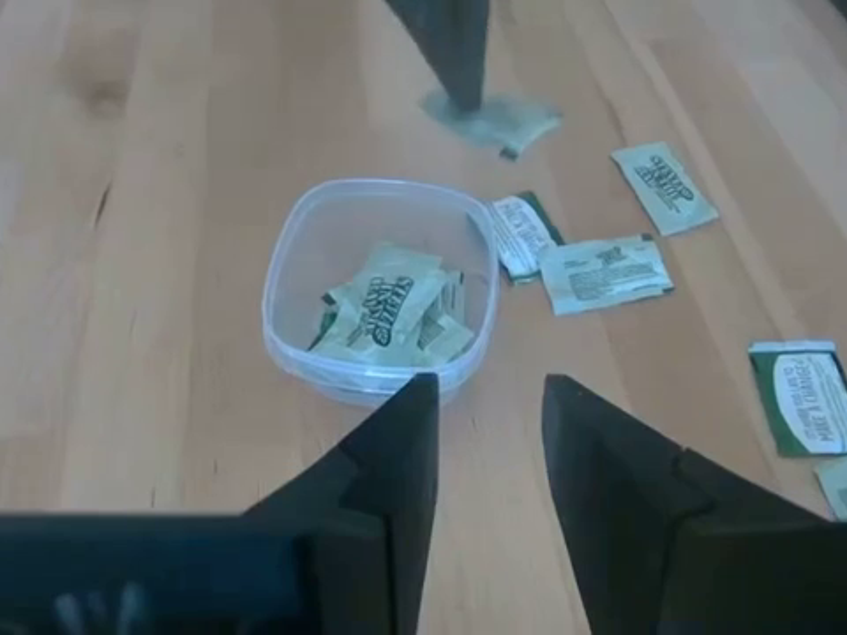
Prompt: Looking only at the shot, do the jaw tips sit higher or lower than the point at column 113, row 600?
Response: higher

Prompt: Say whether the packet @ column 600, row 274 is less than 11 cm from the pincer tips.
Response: no

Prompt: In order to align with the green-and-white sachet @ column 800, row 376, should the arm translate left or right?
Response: right

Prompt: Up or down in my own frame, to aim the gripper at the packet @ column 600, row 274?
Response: down

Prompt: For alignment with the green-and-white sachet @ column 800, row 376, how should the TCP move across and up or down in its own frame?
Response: right 15 cm and down 6 cm

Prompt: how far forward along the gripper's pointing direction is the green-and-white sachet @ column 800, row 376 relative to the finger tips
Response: 13 cm

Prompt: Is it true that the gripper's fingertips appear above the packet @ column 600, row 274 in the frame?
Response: no

